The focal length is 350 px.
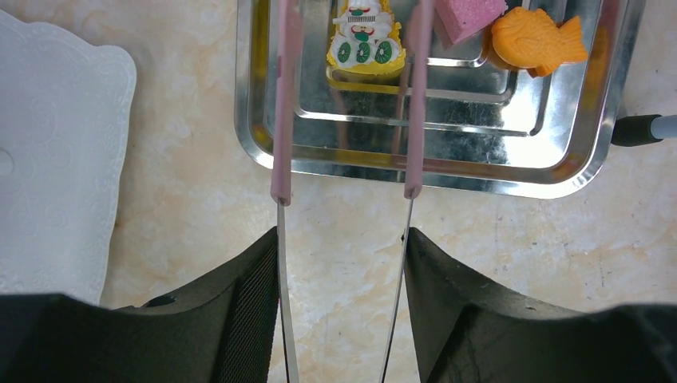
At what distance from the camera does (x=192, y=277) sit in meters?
0.296

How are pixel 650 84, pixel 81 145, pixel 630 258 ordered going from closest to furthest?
pixel 650 84 → pixel 630 258 → pixel 81 145

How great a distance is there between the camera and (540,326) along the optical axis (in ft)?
0.154

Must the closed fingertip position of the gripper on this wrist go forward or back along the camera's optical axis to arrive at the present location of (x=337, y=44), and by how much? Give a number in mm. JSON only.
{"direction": "forward", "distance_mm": 64}

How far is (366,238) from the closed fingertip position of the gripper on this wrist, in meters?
0.124

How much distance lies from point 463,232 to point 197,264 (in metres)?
0.220

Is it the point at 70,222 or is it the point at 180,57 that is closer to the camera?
the point at 180,57

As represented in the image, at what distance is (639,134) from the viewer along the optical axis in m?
0.213

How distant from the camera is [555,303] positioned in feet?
0.863

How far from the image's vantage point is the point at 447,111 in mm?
245

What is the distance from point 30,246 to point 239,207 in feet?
0.644

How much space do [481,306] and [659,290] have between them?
0.280m

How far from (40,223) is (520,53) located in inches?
15.76

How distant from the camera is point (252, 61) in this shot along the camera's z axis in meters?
0.249

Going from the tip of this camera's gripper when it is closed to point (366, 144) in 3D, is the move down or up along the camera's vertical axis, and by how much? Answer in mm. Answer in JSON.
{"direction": "up", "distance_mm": 54}

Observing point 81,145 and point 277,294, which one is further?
point 81,145

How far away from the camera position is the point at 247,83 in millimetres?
251

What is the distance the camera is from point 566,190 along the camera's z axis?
0.236 m

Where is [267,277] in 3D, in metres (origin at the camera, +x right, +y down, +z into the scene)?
(-0.025, 0.028, 0.113)

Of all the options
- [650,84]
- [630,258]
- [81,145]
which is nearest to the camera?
[650,84]

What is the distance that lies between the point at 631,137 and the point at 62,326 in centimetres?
28.6

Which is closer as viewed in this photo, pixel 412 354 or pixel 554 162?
pixel 554 162

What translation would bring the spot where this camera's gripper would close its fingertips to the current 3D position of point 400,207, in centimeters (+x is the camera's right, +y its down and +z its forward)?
(4.3, -0.8, 11.4)

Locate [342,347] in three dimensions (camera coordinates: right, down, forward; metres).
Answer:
(-0.001, 0.133, 0.293)

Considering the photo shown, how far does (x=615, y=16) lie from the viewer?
0.715ft

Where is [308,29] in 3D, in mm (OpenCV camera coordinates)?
(-25, -116, 244)

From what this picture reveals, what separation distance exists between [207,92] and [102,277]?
0.176 meters
